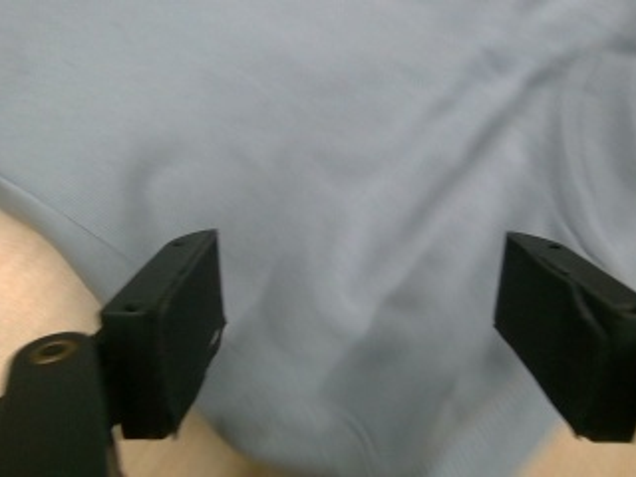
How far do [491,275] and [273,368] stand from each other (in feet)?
0.282

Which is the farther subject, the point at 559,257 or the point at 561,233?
the point at 561,233

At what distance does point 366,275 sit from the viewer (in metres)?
0.147

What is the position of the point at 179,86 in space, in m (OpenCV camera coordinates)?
(-0.050, -0.056, 0.158)

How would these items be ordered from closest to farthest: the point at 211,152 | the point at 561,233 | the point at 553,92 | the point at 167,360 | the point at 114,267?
1. the point at 167,360
2. the point at 114,267
3. the point at 211,152
4. the point at 561,233
5. the point at 553,92

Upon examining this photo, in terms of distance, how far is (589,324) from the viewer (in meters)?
0.073

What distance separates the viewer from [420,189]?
16.2 cm

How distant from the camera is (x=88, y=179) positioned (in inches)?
5.58

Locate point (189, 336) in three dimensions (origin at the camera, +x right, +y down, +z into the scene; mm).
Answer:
(-23, 18, 79)

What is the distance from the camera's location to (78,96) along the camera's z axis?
0.495 feet

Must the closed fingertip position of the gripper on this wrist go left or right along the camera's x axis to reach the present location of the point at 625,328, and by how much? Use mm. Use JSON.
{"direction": "right", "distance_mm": 38}

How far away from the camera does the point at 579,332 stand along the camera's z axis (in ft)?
0.248

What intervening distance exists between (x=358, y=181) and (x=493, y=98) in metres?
0.078

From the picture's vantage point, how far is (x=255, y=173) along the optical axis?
0.151m

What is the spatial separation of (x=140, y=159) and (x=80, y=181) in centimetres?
2.0

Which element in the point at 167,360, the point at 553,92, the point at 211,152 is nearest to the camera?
the point at 167,360

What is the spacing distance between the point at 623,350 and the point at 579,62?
7.37 inches

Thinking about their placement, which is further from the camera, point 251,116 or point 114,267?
point 251,116

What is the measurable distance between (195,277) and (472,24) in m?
0.176

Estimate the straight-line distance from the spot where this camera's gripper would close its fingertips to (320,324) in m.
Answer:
0.034

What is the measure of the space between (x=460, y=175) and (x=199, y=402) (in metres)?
0.123

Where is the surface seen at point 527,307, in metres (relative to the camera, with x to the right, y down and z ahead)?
(0.045, 0.015, 0.091)

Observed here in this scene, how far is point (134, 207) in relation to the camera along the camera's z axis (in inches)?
5.55

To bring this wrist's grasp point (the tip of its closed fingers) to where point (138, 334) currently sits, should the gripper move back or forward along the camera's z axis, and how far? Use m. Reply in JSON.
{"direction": "back", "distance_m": 0.046}

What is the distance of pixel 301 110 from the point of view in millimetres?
162

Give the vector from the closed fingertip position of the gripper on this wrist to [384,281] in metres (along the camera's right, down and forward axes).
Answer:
(0.012, 0.007, 0.034)

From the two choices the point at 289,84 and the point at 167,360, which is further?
the point at 289,84
